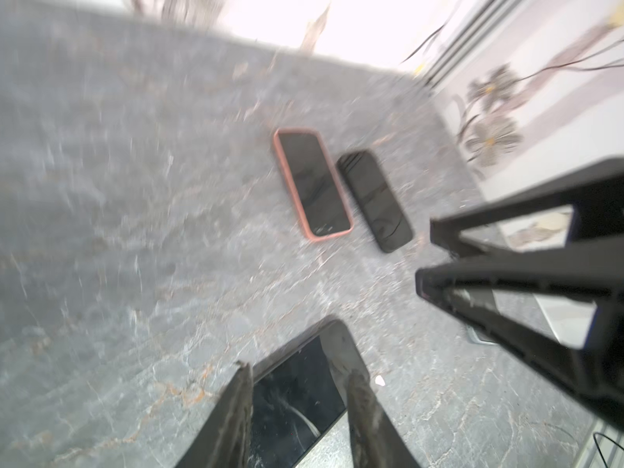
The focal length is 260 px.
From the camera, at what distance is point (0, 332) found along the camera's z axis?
172mm

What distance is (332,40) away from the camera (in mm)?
504

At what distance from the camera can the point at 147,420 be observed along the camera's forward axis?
0.194 m

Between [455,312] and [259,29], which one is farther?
[259,29]

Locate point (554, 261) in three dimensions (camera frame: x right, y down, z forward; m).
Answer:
(0.080, 0.008, 0.090)

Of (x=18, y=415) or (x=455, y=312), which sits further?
(x=18, y=415)

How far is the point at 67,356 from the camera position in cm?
18.4

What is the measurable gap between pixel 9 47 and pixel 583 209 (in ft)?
1.475

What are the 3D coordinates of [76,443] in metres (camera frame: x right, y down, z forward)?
(-0.162, 0.133, 0.173)

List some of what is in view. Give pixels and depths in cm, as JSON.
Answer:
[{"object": "phone", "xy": [302, 401], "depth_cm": 24.9}, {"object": "grey table", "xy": [79, 243], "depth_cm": 21.0}]

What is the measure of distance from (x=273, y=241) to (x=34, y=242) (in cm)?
20.2

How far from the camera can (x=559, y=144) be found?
0.539 m

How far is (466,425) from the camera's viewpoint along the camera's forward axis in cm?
33.7

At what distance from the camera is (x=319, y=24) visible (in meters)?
0.468

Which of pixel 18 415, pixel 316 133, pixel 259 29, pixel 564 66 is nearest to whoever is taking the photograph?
pixel 18 415

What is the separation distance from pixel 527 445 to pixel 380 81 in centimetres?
61.2

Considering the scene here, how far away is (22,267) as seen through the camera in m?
0.188

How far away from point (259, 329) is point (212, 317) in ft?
0.155
